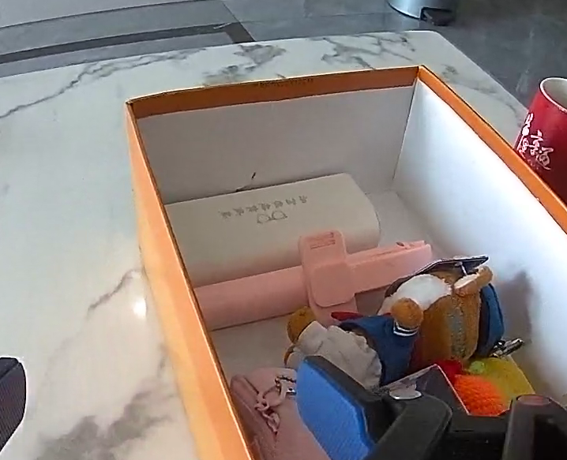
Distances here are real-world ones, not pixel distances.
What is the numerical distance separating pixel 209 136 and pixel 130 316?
12.9cm

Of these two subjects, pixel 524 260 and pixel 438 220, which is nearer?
pixel 524 260

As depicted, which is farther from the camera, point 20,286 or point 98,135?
point 98,135

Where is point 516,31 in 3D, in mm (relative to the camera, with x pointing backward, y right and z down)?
(-1936, 871, -699)

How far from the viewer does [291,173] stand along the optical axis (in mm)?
431

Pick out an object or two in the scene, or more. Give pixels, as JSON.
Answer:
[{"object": "box", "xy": [163, 252]}]

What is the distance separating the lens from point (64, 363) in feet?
1.113

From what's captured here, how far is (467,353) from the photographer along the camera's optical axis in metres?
0.330

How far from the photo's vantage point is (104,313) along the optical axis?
37.1cm

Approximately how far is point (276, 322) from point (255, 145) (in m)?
0.119

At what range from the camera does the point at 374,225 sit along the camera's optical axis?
16.75 inches

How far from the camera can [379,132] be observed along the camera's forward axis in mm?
434

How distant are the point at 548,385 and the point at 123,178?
14.24 inches

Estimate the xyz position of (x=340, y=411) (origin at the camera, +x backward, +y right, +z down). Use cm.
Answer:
(-11.4, 1.2, 3.6)

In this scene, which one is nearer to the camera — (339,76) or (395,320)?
(395,320)

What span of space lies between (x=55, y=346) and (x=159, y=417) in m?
0.085

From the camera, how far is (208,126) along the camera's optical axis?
375 mm

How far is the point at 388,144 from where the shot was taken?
1.463 ft
